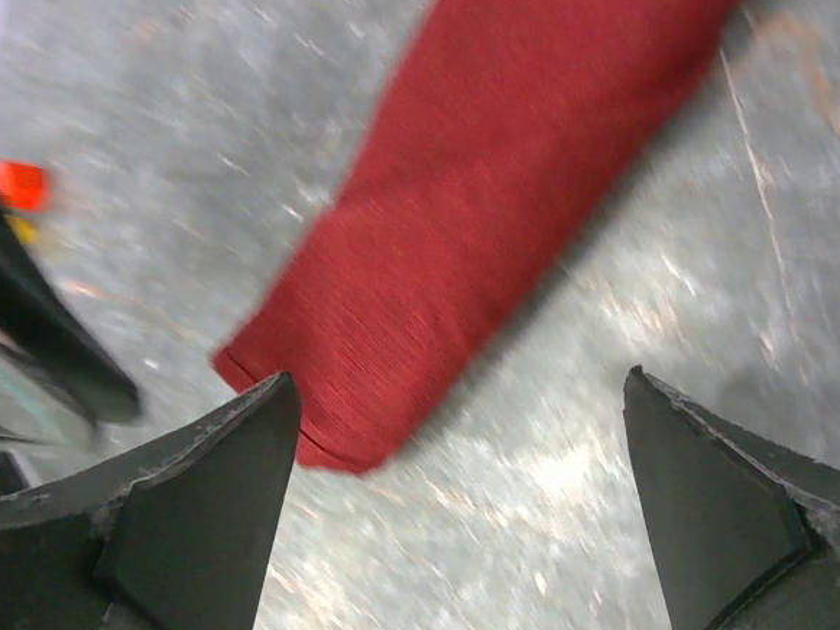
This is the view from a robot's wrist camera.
[request] Tell me how far the end effector's fingertips are from the red napkin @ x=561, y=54.
A) 57 mm B) 32 mm C) 181 mm D) 102 mm
[reply] D
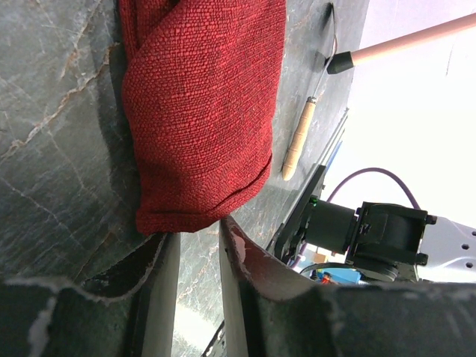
[request] Tell me how far the end effector's fingertips are from the dark red woven cloth napkin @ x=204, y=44.
A) 44 mm B) 82 mm
[reply] B
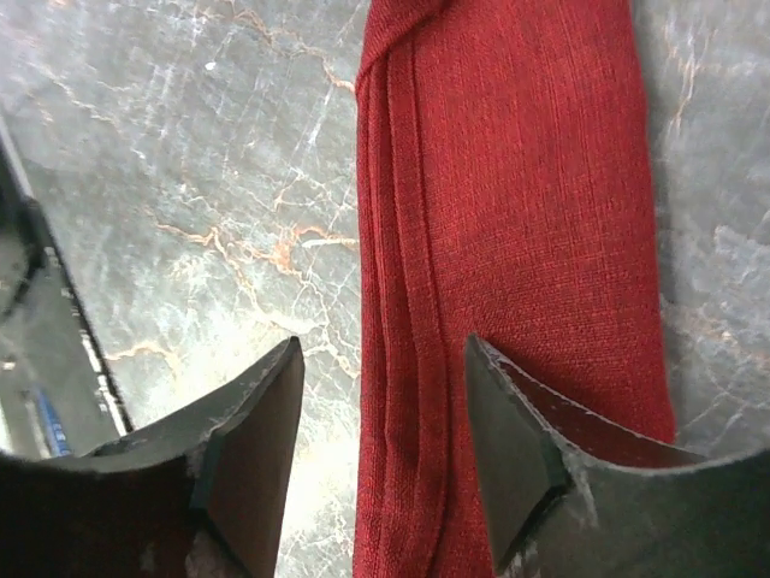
[request] Tell me how far the end effector's fingertips are from the red napkin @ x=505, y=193.
A) 28 mm B) 57 mm C) 14 mm D) 116 mm
[reply] B
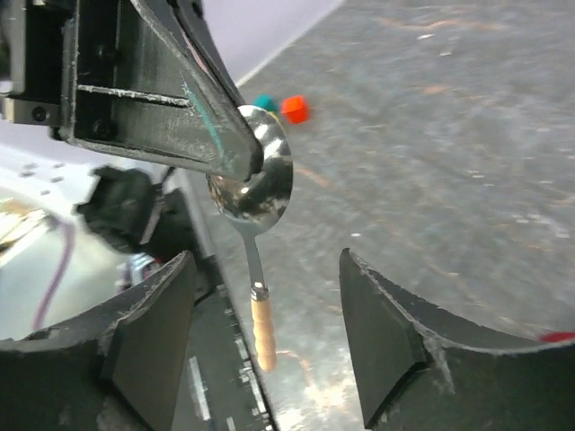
[request] Tell me how far the end effector's fingertips are from the spoon. Measure in mm.
[reply] 24 mm.
